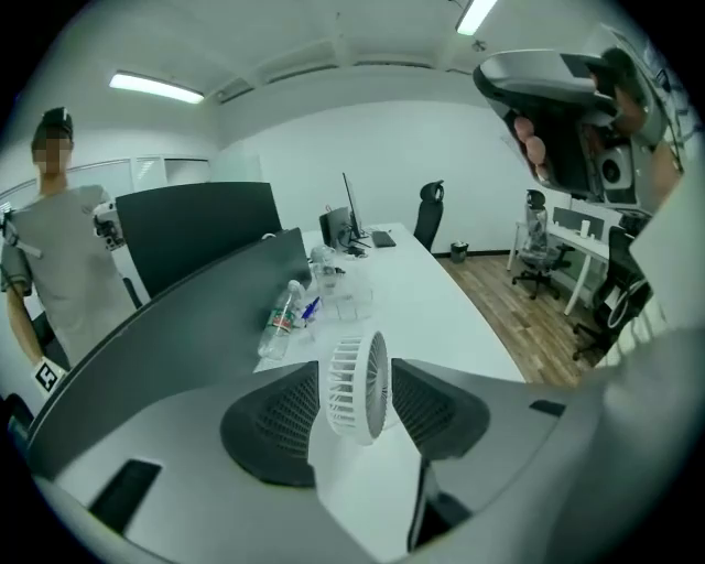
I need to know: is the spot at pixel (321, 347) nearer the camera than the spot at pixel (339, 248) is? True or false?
true
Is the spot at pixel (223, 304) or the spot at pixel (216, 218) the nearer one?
the spot at pixel (223, 304)
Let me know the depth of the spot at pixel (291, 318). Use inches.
15.8 inches
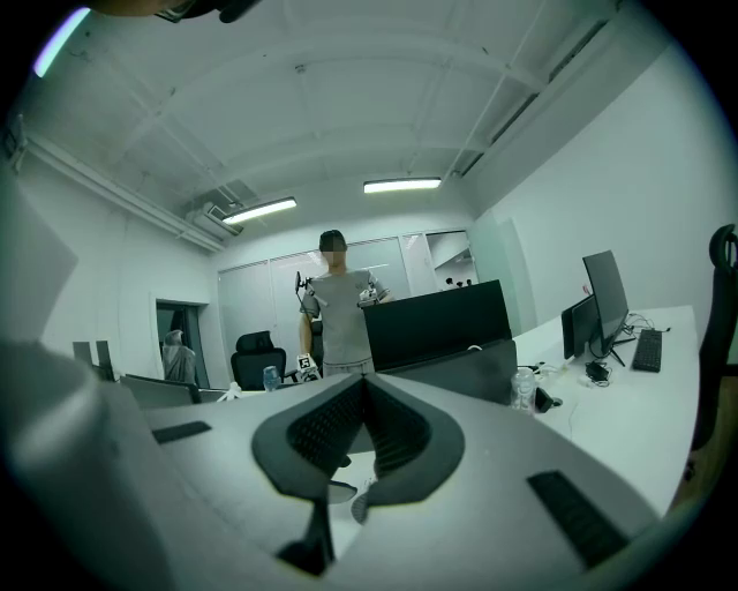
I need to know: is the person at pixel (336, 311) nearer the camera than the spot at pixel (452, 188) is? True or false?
true
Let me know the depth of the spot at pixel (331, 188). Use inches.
118.0 inches
